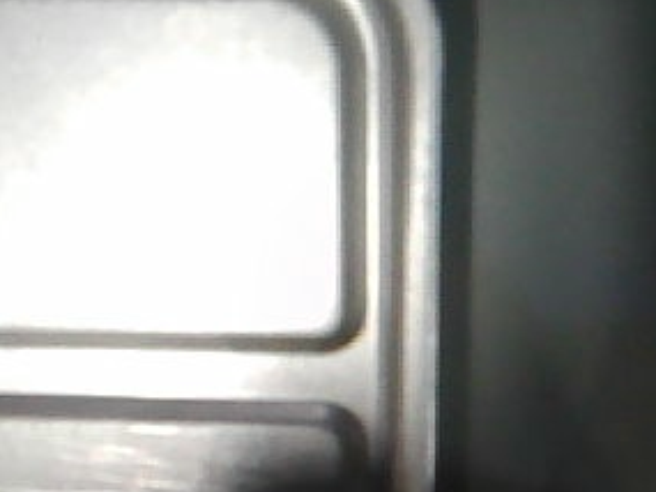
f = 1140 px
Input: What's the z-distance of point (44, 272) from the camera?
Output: about 12.7 cm
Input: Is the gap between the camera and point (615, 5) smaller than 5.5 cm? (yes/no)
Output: no
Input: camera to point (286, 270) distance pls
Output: about 12.4 cm
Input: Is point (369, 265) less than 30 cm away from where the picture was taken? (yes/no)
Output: yes
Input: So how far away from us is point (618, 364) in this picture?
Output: about 12.7 cm
